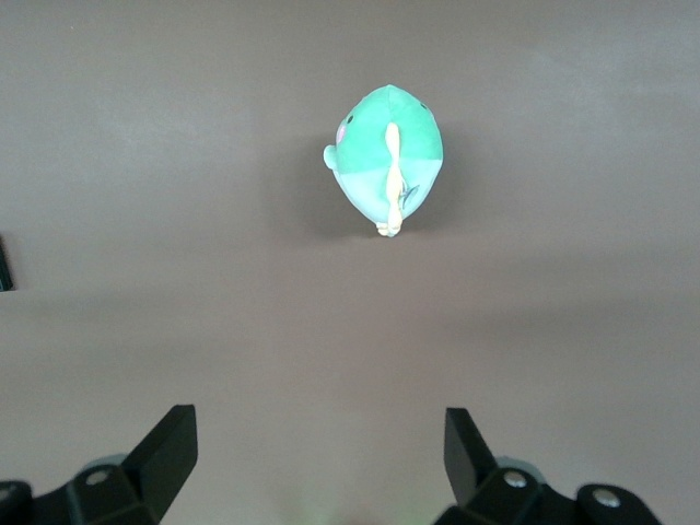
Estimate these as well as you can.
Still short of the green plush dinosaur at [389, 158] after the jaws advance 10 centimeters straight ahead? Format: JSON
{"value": true}
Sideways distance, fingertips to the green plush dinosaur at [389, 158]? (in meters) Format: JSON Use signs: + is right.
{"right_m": 0.045}
